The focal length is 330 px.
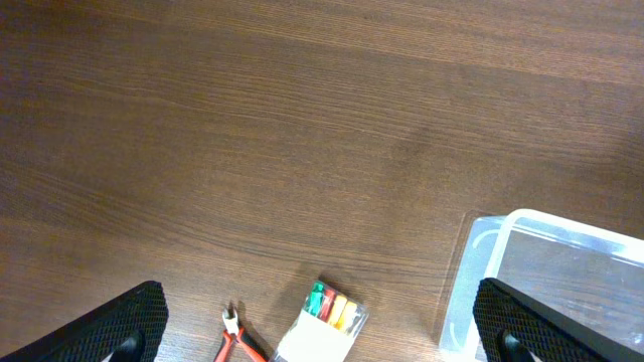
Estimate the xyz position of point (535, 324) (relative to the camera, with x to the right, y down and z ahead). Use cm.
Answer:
(4.6, 3.1, 7.0)

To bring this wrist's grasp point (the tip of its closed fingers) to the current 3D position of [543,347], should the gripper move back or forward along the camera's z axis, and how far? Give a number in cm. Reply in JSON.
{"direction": "back", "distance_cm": 2.8}

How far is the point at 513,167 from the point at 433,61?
0.522 ft

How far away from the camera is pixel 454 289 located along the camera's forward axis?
0.375 metres

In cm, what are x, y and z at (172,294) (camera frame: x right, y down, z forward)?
(-18.2, 13.6, 39.3)

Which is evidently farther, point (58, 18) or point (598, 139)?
point (58, 18)

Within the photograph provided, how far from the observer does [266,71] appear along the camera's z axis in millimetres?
409

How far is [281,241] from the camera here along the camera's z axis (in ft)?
1.281

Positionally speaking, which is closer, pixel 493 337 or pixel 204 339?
pixel 493 337

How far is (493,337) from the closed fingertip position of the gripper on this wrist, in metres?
0.048

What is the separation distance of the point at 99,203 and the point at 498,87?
51.3cm

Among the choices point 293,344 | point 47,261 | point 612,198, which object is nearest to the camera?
point 293,344

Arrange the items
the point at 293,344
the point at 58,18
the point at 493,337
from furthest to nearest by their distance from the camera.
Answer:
the point at 58,18
the point at 293,344
the point at 493,337

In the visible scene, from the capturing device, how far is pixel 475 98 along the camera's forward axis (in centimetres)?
39.2

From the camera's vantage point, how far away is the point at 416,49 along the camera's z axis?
401mm

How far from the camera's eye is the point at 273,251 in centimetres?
39.0

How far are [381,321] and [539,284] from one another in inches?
7.31

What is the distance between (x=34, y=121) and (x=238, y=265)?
0.330m

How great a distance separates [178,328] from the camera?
389 millimetres

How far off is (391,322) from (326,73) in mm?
307

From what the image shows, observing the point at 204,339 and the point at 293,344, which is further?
the point at 204,339

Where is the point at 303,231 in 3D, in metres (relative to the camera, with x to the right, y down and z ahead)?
(-0.023, 0.060, 0.390)

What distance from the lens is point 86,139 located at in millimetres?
415

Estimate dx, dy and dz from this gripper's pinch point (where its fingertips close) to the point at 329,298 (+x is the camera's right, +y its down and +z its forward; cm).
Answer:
(0.9, 9.6, 27.0)

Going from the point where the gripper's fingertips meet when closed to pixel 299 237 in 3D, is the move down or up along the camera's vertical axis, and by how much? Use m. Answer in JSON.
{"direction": "down", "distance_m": 0.033}

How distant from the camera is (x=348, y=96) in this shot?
15.77 inches

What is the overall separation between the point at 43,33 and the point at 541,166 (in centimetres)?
65.6
